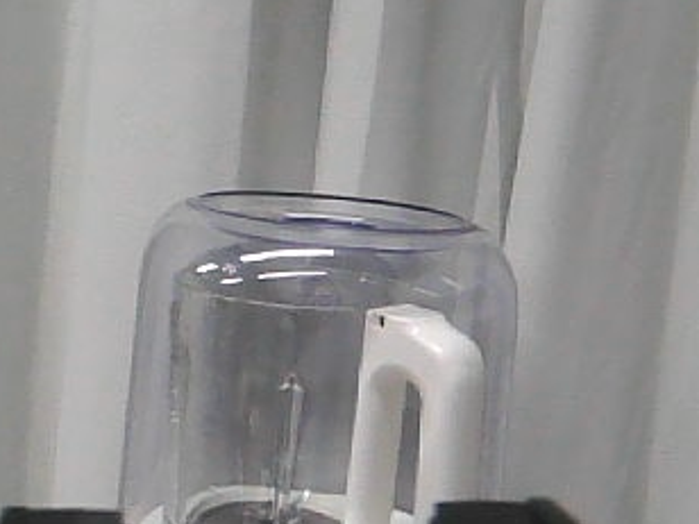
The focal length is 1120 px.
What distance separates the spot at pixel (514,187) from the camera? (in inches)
About 27 inches
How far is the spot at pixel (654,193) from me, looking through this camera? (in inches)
About 27 inches
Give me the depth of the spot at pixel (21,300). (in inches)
About 27 inches
